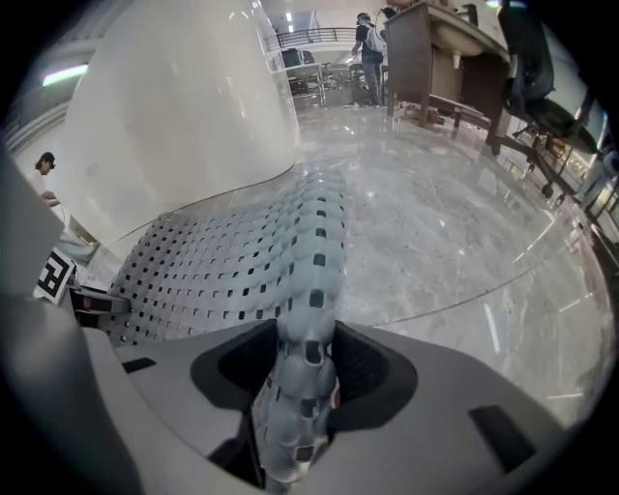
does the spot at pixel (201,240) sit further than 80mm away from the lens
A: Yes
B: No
A
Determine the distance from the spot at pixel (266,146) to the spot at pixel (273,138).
24mm
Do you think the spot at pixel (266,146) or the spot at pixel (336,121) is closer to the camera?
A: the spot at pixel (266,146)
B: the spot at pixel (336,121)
A
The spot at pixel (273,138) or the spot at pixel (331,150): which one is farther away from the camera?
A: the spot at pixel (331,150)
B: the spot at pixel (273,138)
A
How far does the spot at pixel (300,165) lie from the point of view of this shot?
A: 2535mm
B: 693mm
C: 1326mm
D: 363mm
D
